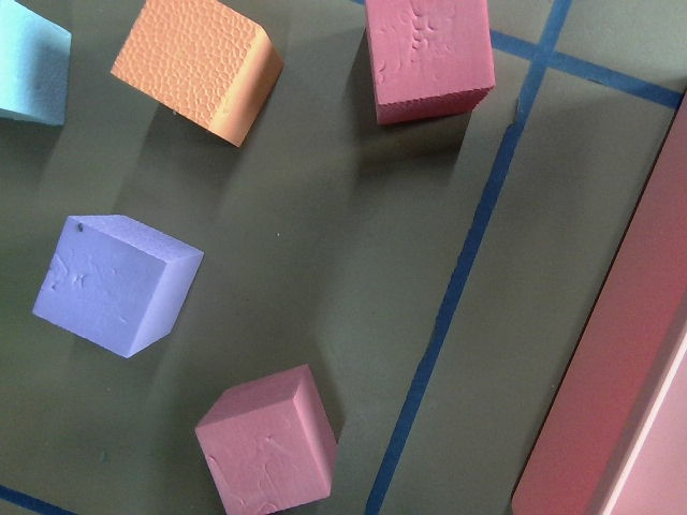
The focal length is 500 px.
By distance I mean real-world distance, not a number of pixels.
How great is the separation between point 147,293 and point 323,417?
0.438 ft

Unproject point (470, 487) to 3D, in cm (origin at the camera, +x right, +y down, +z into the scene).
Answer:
(8.3, 15.3, 32.7)

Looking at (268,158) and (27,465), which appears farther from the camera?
(27,465)

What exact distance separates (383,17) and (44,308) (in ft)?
0.787

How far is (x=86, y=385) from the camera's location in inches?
13.30

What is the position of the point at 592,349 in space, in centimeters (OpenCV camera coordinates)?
(14.6, 5.5, 29.3)

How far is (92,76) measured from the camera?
322mm

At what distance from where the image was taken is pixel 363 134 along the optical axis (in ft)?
1.025

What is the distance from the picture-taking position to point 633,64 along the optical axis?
0.299 m

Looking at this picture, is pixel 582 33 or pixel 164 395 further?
pixel 164 395

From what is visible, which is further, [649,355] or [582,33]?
[582,33]

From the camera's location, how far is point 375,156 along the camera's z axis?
313mm

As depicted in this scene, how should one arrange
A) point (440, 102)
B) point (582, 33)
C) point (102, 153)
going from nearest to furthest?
point (440, 102)
point (582, 33)
point (102, 153)

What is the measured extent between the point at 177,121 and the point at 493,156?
7.93 inches

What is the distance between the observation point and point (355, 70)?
0.309 meters

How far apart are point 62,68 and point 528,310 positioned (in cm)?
33.6

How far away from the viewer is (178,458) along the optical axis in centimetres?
33.8

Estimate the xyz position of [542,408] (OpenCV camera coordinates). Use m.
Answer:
(0.127, 0.098, 0.319)

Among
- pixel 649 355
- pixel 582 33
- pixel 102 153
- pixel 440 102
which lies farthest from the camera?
pixel 102 153

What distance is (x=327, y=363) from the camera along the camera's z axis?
32.6 centimetres

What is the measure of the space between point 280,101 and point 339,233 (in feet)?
0.300

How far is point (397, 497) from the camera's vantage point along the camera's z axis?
1.084ft

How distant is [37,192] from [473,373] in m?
0.311
